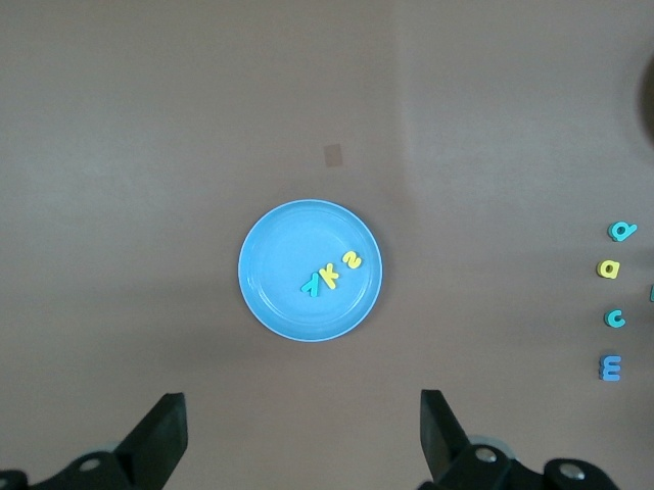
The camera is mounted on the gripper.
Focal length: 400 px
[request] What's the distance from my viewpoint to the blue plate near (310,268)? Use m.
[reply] 0.562 meters
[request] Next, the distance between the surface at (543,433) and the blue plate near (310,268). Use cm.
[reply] 42.0 centimeters
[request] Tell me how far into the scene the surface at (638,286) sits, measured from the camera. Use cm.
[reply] 55.6 centimeters
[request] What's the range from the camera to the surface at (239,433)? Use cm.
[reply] 59.0 centimeters
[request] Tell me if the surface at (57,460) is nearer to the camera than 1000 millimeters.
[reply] yes
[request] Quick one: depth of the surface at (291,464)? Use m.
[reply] 0.593 meters
